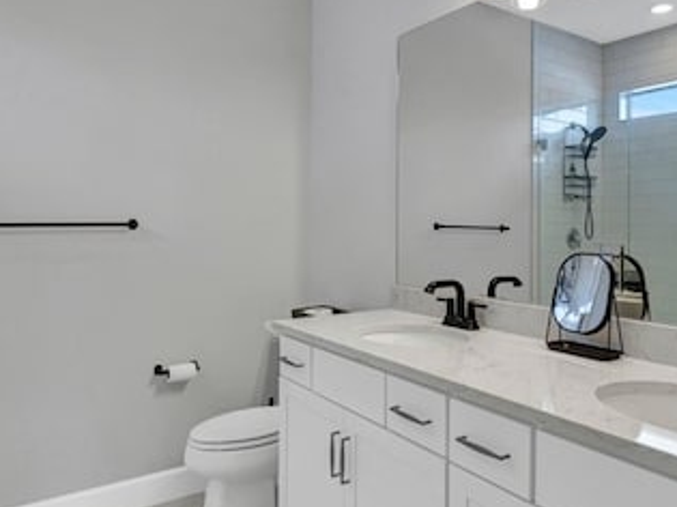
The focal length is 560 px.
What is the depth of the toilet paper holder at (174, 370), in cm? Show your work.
Edge pixels: (153, 375), (201, 369)
True size ~ 20.6 cm
Size in pixels = sqrt((201 - 153)**2 + (375 - 369)**2) = 48 px
Depth = focal length * true size / size in pixels = 560 * 20.6 / 48 = 240.3 cm
